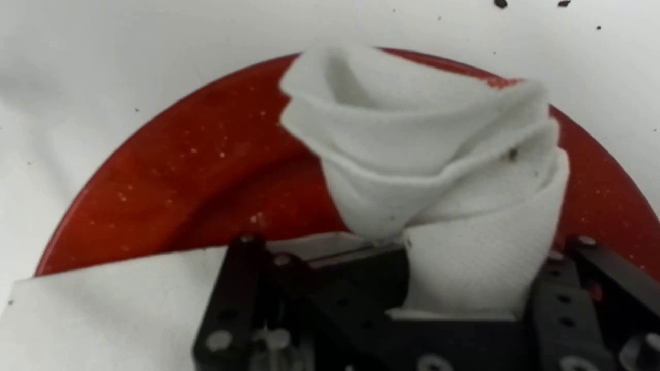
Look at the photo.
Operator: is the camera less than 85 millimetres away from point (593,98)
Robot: Nope
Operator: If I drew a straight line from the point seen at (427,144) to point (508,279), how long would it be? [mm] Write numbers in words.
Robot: Forty-seven millimetres
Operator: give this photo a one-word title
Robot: tidying
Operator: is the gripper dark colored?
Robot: yes, it's black
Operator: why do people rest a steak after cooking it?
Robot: so the juices stay in the meat
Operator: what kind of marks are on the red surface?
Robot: it has small pale specks scattered across it.
